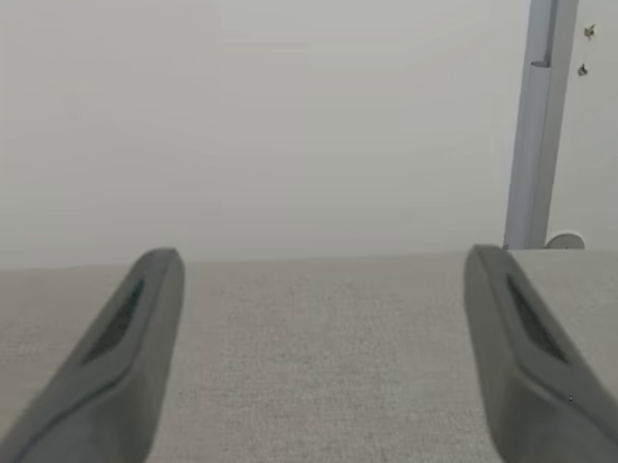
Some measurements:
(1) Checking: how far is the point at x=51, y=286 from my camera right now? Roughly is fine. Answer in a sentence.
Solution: The point at x=51, y=286 lies at roughly 19 in from the camera.
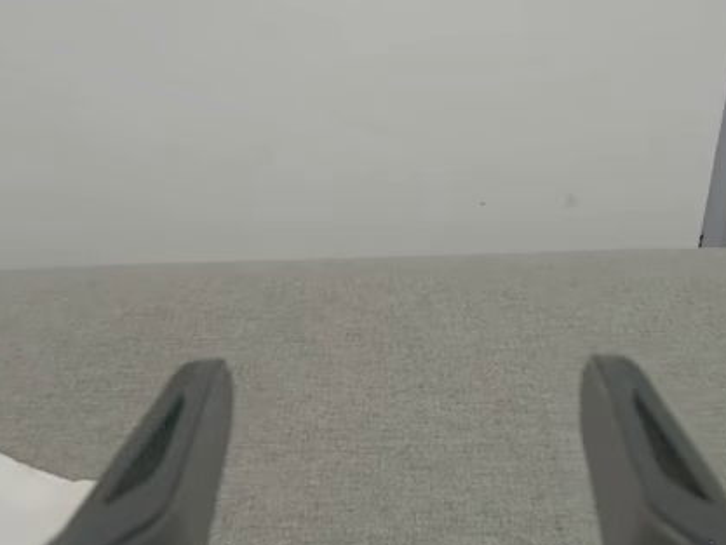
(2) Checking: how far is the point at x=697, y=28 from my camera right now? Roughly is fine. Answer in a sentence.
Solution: The point at x=697, y=28 lies at roughly 23 in from the camera.
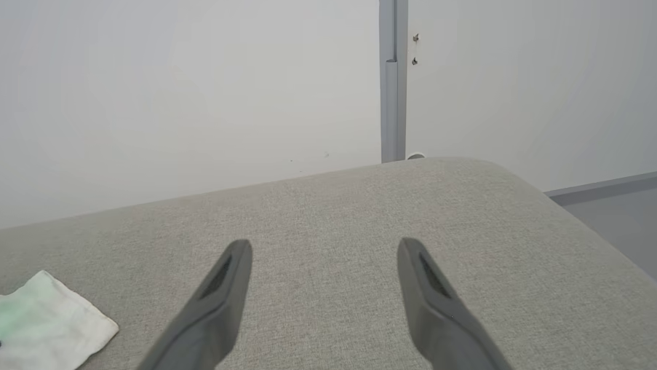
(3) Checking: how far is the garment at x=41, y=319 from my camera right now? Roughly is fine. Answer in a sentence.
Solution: The garment at x=41, y=319 lies at roughly 11 in from the camera.
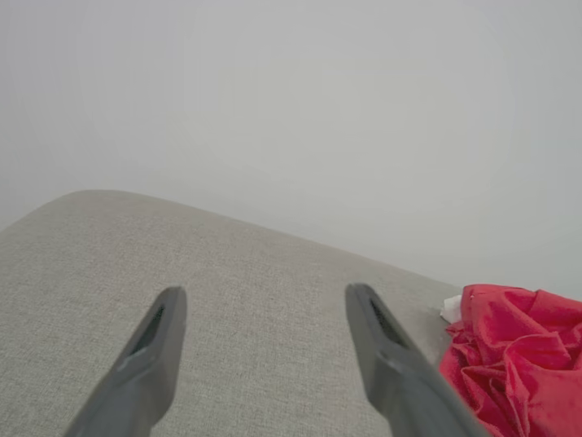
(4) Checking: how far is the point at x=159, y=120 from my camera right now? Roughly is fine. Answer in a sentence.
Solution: The point at x=159, y=120 lies at roughly 24 in from the camera.
